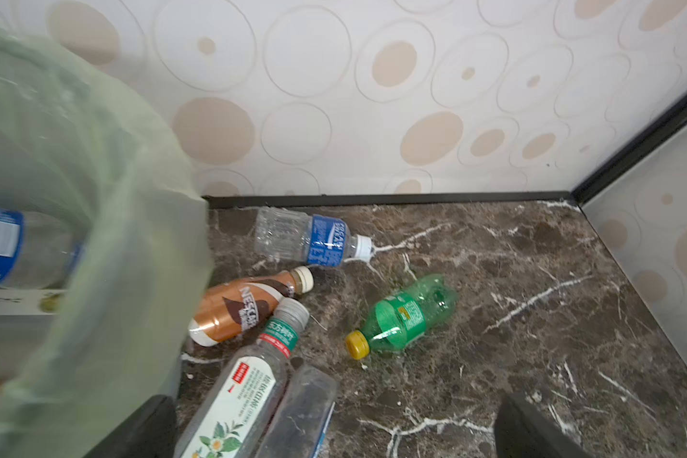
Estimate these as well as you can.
### If the green bottle @ (x=409, y=312) tows the brown NESCAFE bottle @ (x=239, y=304) behind it, which way is the pair heading in the image, right or left?
right

### Which side of the brown NESCAFE bottle @ (x=239, y=304) do I nudge, right or left, so it ends up farther from the middle of the image?
right

### Would shifting the gripper slightly leftward, as seen by the camera, bring it nearer to the green bottle @ (x=409, y=312)?
no

